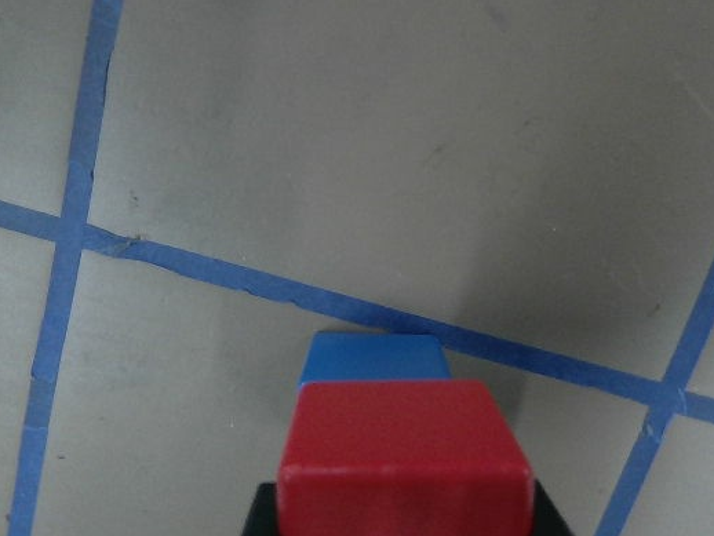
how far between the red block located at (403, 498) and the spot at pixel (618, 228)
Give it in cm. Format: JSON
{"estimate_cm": 15.2}

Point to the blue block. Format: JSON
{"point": [371, 361]}

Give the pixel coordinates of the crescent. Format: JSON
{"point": null}

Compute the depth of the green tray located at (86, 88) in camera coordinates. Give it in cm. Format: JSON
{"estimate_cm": null}

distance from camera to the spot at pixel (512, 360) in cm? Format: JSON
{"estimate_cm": 24.8}

